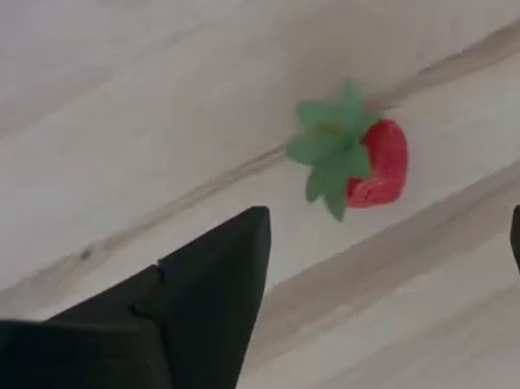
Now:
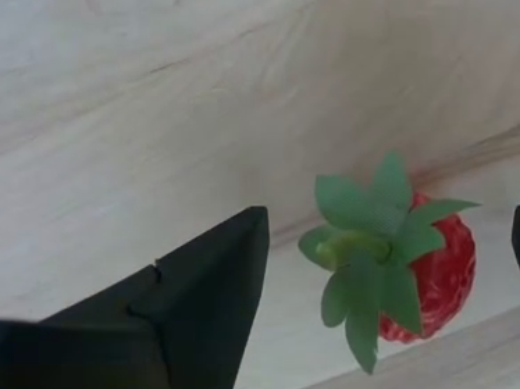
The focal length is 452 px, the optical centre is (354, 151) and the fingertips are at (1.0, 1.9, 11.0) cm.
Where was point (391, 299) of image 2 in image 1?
[352, 168]
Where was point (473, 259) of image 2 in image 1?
[406, 149]
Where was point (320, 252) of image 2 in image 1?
[302, 155]
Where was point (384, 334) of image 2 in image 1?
[350, 198]
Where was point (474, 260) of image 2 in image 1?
[407, 150]
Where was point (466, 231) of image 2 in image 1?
[398, 129]
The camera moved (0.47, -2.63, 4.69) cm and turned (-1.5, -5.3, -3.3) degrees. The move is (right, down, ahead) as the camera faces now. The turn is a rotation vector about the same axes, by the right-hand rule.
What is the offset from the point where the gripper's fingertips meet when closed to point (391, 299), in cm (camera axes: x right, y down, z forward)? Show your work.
In image 1: (352, 168)
Lens distortion: small
Without the rotation = (352, 168) rotated by (1.5, 5.3, 3.3) degrees = (393, 157)
Shift in y = 157 - 299 = -142 px
Pixels from centre = 157 - 151 = 6 px
Depth = (focal length · move down - pixels from centre · move ahead) / shift = (452 · (-2.63) - 6 · 4.69) / (-142) = (-1188.76 - 28.14) / (-142) = -1216.9 / (-142) = 8.6 cm
Right of the camera = (x - centre x) · depth / focal length = (391 - 354) · 8.6 / 452 = 0.7 cm
Down from the camera = (y - centre y) · depth / focal length = (299 - 151) · 8.6 / 452 = 2.8 cm
Offset = (right, down, depth) - fingertips = (0.7, 2.8, 8.6) - (1.0, 1.9, 11.0) = (-0.3, 0.9, -2.4) cm
Between the fingers? maybe
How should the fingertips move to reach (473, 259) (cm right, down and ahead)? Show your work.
In image 1: (406, 149)
Lens distortion: small
Without the rotation = (406, 149) rotated by (1.5, 5.3, 3.3) degrees = (449, 141)
Shift in y = 141 - 259 = -118 px
Pixels from centre = 141 - 151 = -10 px
Depth = (focal length · move down - pixels from centre · move ahead) / shift = (452 · (-2.63) - (-10) · 4.69) / (-118) = (-1188.76 - (-46.9)) / (-118) = -1141.86 / (-118) = 9.7 cm
Right of the camera = (x - centre x) · depth / focal length = (473 - 354) · 9.7 / 452 = 2.6 cm
Down from the camera = (y - centre y) · depth / focal length = (259 - 151) · 9.7 / 452 = 2.3 cm
Offset = (right, down, depth) - fingertips = (2.6, 2.3, 9.7) - (1.0, 1.9, 11.0) = (1.6, 0.4, -1.3) cm
Between the fingers? yes
